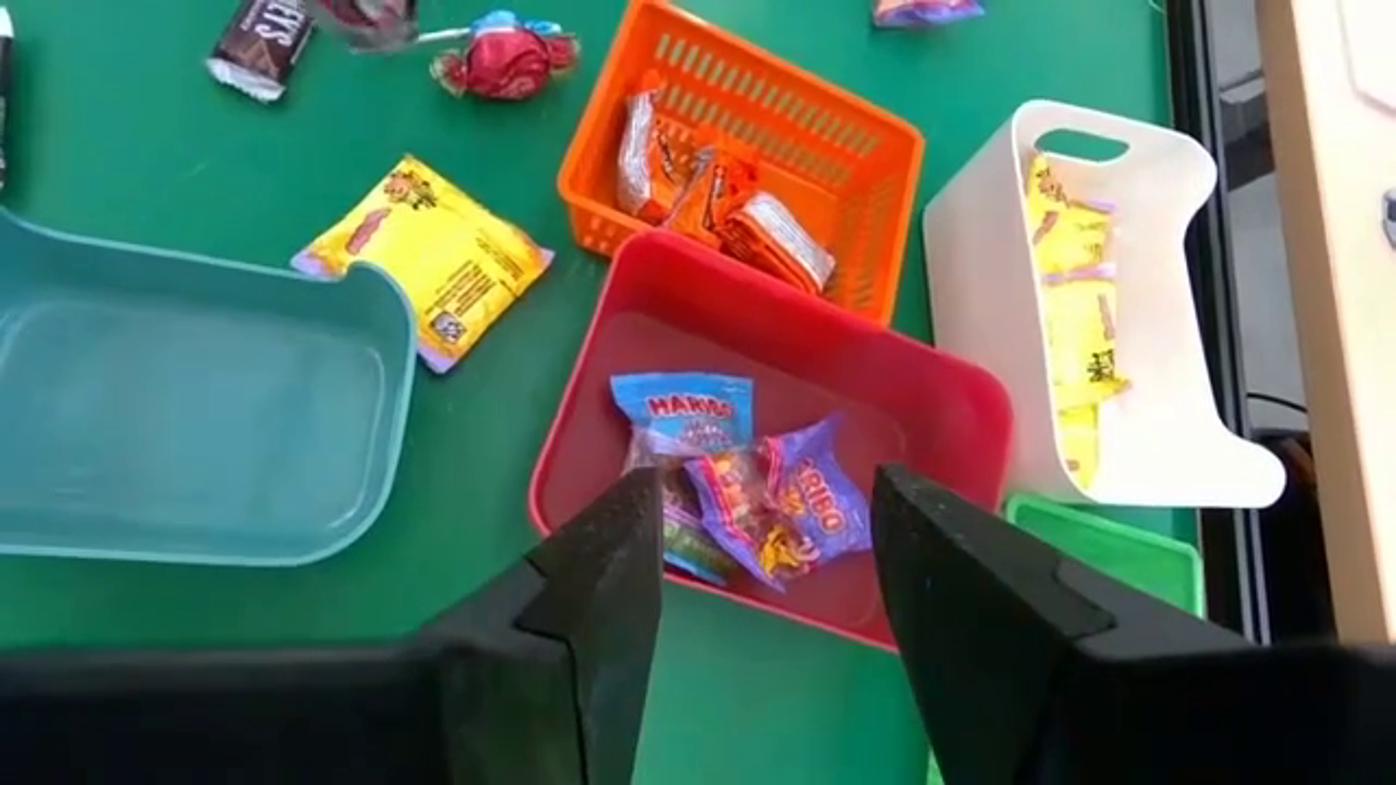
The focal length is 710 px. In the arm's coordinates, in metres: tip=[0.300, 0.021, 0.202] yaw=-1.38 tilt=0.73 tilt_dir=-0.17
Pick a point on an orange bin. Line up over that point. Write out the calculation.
Orange bin: at (849, 131)
Spot straight below the gripper: (575, 579)
Gap right in the picture ≈ 0.117 m
Gap up in the picture ≈ 0.213 m
Picture right, in the arm's axes = (cos(yaw), sin(yaw)) = (cos(-1.38), sin(-1.38)) = (0.190, -0.982)
Picture up, in the arm's axes = (-sin(yaw), cos(yaw)) = (0.982, 0.190)
Move = gap right × picture right + gap up × picture up = 0.117 × (0.190, -0.982) + 0.213 × (0.982, 0.190) = (0.231, -0.074) m
New position = tip + move = (0.300, 0.021) + (0.231, -0.074) = (0.531, -0.053) m
Distance to move = √(0.231² + (-0.074)²) = 0.243 m
Already lined up (within 0.02 m)? 0.243 ≥ 0.02, so no
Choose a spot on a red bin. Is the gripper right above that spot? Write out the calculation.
Red bin: at (958, 393)
Spot straight below the gripper: (575, 579)
Gap right in the picture ≈ 0.162 m
Gap up in the picture ≈ 0.082 m
Picture right, in the arm's axes = (cos(yaw), sin(yaw)) = (cos(-1.38), sin(-1.38)) = (0.190, -0.982)
Picture up, in the arm's axes = (-sin(yaw), cos(yaw)) = (0.982, 0.190)
Move = gap right × picture right + gap up × picture up = 0.162 × (0.190, -0.982) + 0.082 × (0.982, 0.190) = (0.111, -0.144) m
New position = tip + move = (0.300, 0.021) + (0.111, -0.144) = (0.411, -0.123) m
Distance to move = √(0.111² + (-0.144)²) = 0.182 m
Lined up (within 0.02 m)? 0.182 ≥ 0.02, so no
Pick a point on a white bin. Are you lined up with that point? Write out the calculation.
White bin: at (1192, 445)
Spot straight below the gripper: (575, 579)
Gap right in the picture ≈ 0.308 m
Gap up in the picture ≈ 0.069 m
Picture right, in the arm's axes = (cos(yaw), sin(yaw)) = (cos(-1.38), sin(-1.38)) = (0.190, -0.982)
Picture up, in the arm's axes = (-sin(yaw), cos(yaw)) = (0.982, 0.190)
Move = gap right × picture right + gap up × picture up = 0.308 × (0.190, -0.982) + 0.069 × (0.982, 0.190) = (0.126, -0.289) m
New position = tip + move = (0.300, 0.021) + (0.126, -0.289) = (0.426, -0.268) m
Distance to move = √(0.126² + (-0.289)²) = 0.315 m
Lined up (within 0.02 m)? 0.315 ≥ 0.02, so no
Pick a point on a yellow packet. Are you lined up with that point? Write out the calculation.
Yellow packet: at (426, 249)
Spot straight below the gripper: (575, 579)
Gap right in the picture ≈ -0.071 m
Gap up in the picture ≈ 0.132 m
Picture right, in the arm's axes = (cos(yaw), sin(yaw)) = (cos(-1.38), sin(-1.38)) = (0.190, -0.982)
Picture up, in the arm's axes = (-sin(yaw), cos(yaw)) = (0.982, 0.190)
Move = gap right × picture right + gap up × picture up = -0.071 × (0.190, -0.982) + 0.132 × (0.982, 0.190) = (0.116, 0.095) m
New position = tip + move = (0.300, 0.021) + (0.116, 0.095) = (0.416, 0.116) m
Distance to move = √(0.116² + 0.095²) = 0.150 m
Lined up (within 0.02 m)? 0.150 ≥ 0.02, so no
